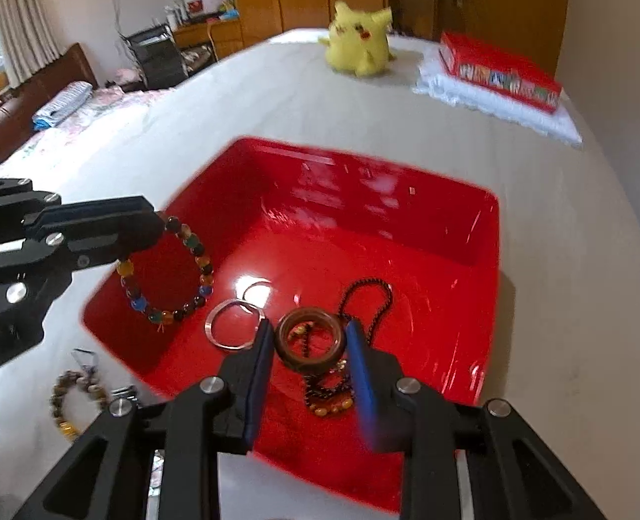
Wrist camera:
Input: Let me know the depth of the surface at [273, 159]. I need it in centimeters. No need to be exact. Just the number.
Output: 29
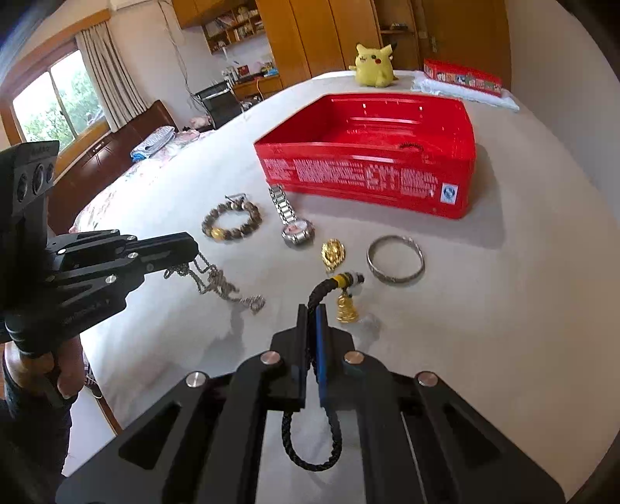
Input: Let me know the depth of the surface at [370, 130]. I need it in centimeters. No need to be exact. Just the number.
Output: 38
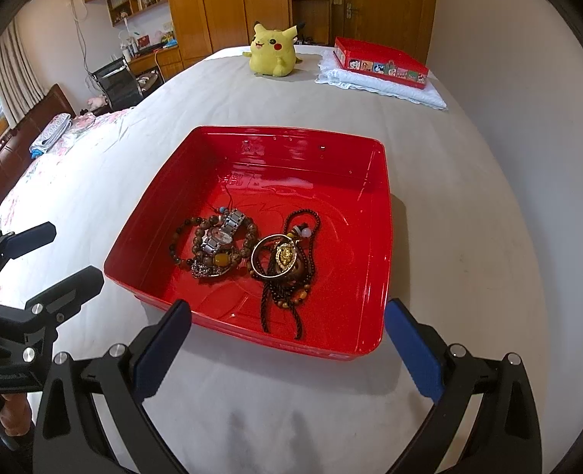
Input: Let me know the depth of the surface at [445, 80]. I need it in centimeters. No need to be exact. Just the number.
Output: 134
